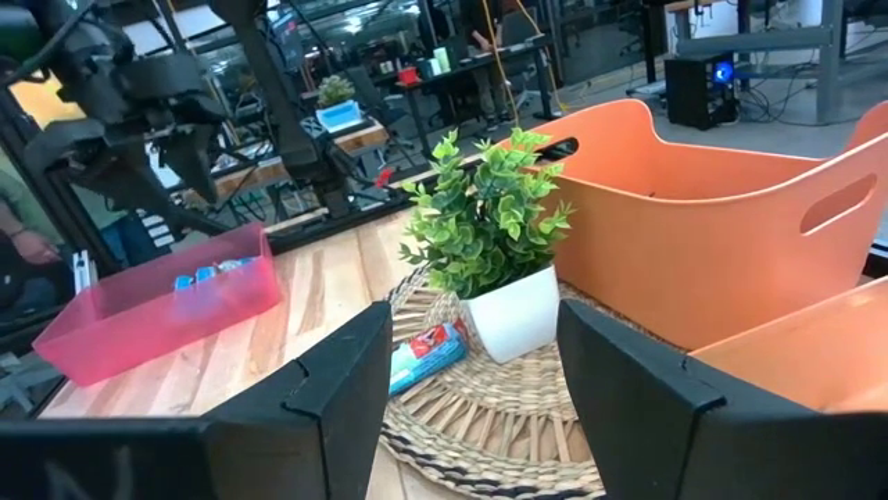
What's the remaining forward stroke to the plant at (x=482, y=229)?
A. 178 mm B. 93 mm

A

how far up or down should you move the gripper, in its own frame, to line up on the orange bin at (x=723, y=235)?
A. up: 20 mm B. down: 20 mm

B

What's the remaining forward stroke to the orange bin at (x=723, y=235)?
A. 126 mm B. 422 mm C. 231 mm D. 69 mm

A

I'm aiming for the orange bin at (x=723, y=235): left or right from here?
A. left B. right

B

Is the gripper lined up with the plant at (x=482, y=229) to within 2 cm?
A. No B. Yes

A

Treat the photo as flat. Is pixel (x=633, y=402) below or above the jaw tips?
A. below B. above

A

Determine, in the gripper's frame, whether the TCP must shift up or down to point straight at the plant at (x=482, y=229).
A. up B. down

B

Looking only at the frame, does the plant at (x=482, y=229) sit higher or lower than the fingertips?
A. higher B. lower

A

